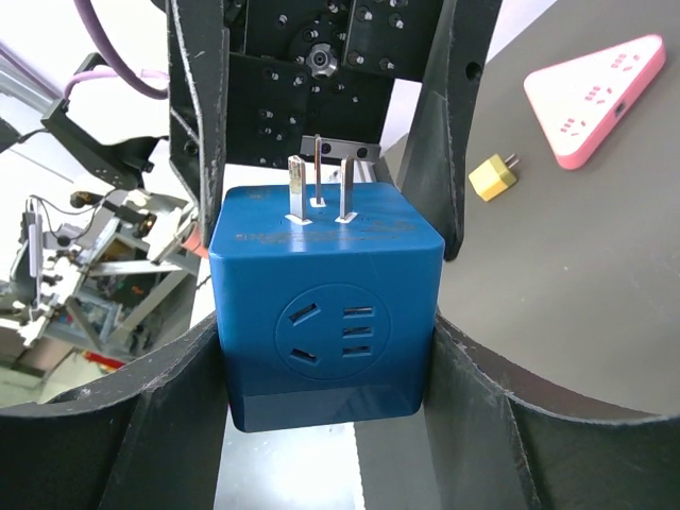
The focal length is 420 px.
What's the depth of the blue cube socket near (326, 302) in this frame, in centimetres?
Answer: 10.4 centimetres.
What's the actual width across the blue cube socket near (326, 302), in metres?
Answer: 0.056 metres.
